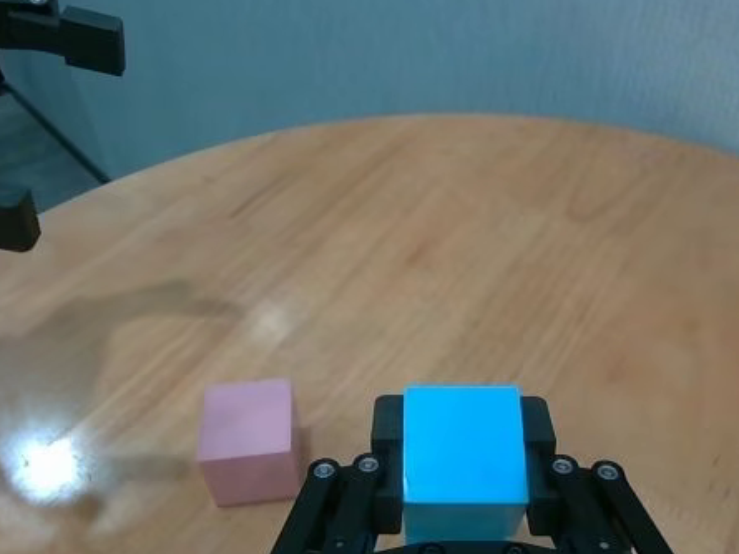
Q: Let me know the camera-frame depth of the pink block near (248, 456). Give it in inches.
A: Approx. 8.1 inches
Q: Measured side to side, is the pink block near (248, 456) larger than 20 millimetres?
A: Yes
